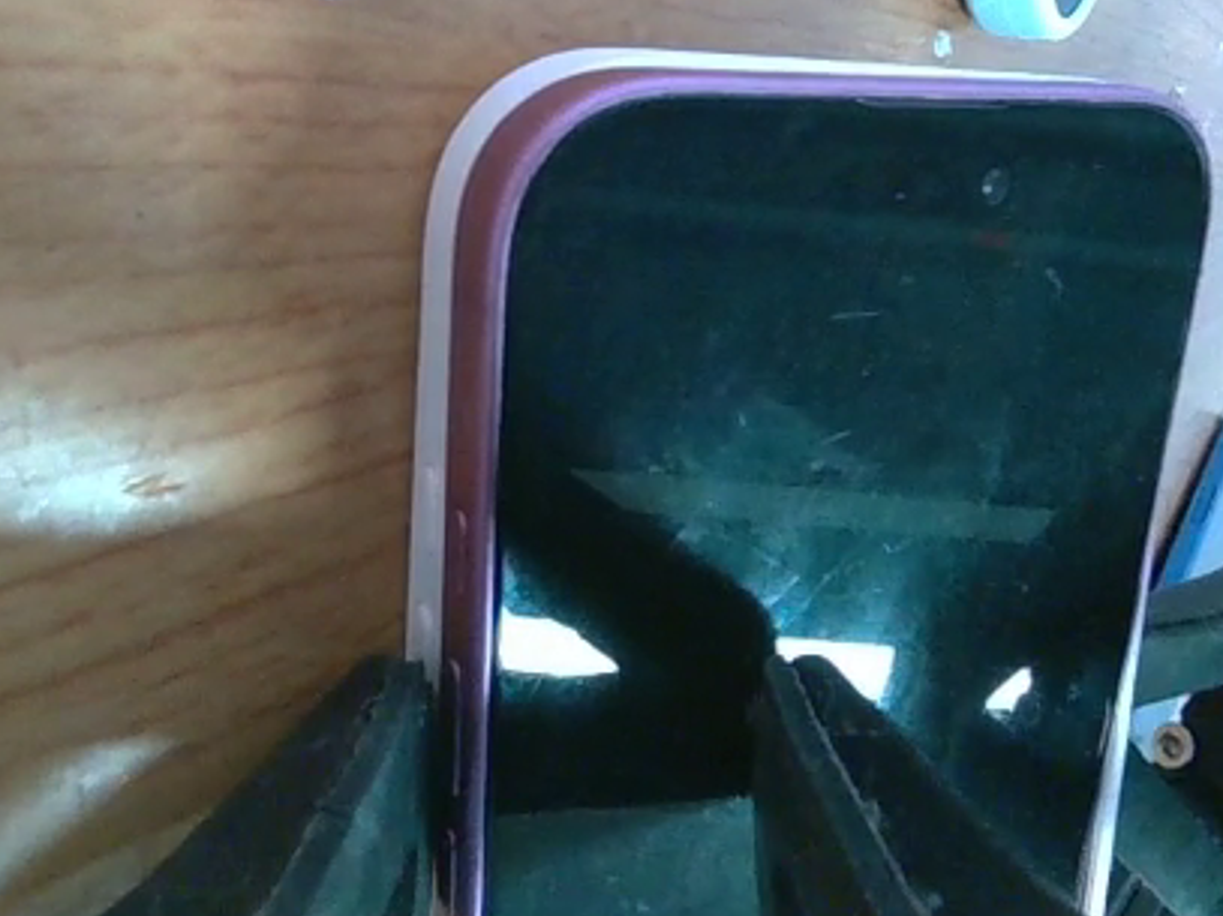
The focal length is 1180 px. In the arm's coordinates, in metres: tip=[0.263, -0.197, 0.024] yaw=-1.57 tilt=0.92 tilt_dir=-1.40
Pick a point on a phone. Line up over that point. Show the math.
Phone: at (830, 415)
Spot straight below the gripper: (596, 727)
Error right in the picture: about 0.014 m
Error up in the picture: about 0.025 m
Picture right, in the arm's axes = (cos(yaw), sin(yaw)) = (cos(-1.57), sin(-1.57)) = (0.001, -1.000)
Picture up, in the arm's axes = (-sin(yaw), cos(yaw)) = (1.000, 0.001)
Move = error right * picture right + error up * picture up = 0.014 * (0.001, -1.000) + 0.025 * (1.000, 0.001) = (0.025, -0.014) m
Goal = tip + move = (0.263, -0.197) + (0.025, -0.014) = (0.288, -0.211) m
Distance to move = sqrt(0.025^2 + (-0.014)^2) = 0.029 m
Lined up before the move (within 0.02 m)? 0.029 >= 0.02, so no
